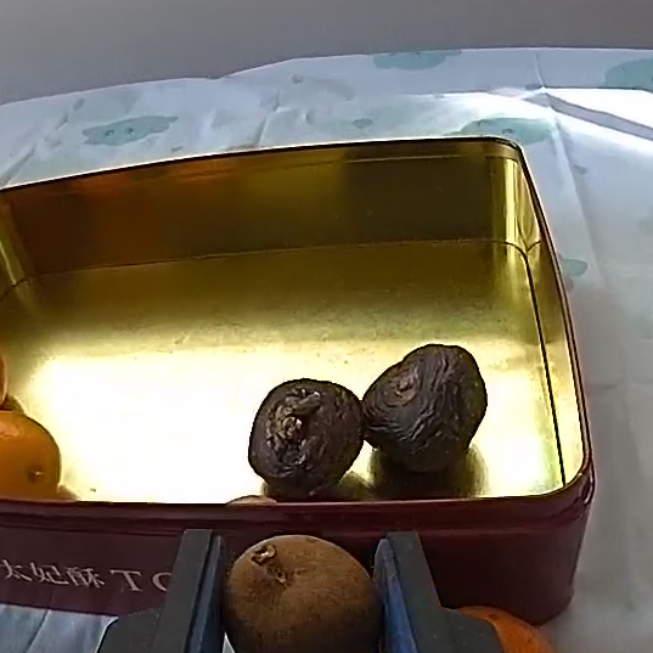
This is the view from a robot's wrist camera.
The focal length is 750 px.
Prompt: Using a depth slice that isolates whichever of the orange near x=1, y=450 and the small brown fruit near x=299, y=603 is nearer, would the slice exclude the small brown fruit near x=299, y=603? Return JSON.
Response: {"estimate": "no"}

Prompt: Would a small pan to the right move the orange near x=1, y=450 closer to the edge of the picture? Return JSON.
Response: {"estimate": "yes"}

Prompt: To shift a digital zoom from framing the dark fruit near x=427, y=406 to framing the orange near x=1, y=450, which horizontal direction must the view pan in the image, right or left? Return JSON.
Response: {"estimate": "left"}

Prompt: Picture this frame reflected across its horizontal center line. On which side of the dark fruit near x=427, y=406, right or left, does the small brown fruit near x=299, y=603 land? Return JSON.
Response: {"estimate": "left"}

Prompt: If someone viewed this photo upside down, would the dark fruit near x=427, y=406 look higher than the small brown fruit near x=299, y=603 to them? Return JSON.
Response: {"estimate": "no"}

